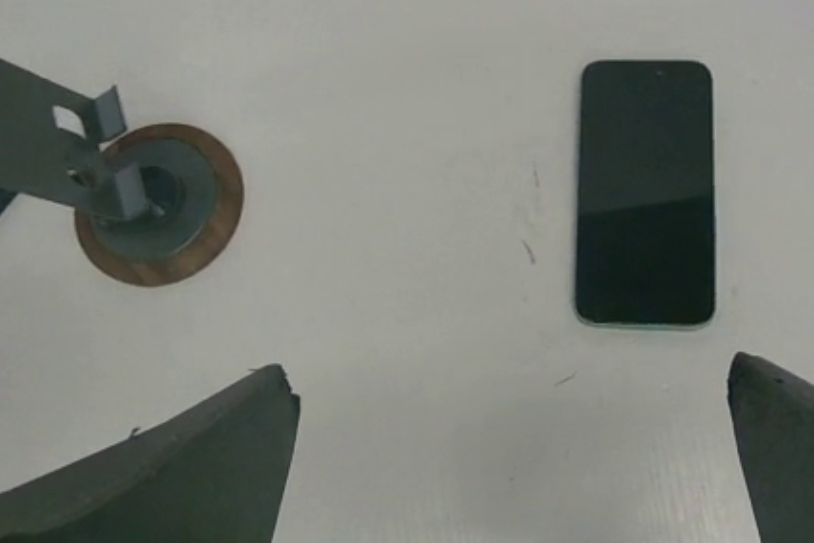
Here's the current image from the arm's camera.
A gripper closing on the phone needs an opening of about 7.0 centimetres.
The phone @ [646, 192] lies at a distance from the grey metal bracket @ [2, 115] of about 29.2 centimetres.
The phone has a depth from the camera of 38.7 centimetres.
